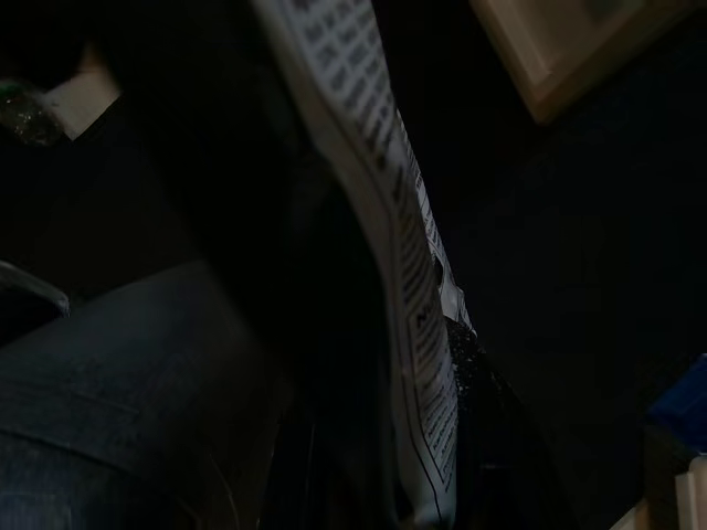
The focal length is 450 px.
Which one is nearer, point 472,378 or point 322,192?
point 322,192

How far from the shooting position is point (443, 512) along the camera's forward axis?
6.7 cm

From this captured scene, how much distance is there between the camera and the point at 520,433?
6.6 cm

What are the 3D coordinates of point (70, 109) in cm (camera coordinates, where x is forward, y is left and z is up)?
(60.7, 38.7, 20.4)

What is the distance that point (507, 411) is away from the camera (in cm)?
6.9

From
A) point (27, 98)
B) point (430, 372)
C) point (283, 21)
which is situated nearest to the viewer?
point (283, 21)

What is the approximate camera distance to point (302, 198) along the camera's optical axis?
0.051 meters

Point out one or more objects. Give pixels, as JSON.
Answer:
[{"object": "printed packet", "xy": [409, 277]}]

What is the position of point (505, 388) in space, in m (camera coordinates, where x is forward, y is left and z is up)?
(0.074, -0.025, -0.021)

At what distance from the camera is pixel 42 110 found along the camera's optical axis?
611 millimetres

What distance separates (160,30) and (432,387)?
0.055 meters

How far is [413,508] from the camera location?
6.5cm

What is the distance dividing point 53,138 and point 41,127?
0.023m

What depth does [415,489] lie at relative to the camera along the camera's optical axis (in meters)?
0.064

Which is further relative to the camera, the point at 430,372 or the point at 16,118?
the point at 16,118

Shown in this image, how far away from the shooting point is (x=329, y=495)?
6.6cm

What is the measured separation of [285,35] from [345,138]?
12 mm

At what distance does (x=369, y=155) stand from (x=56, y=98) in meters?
0.718
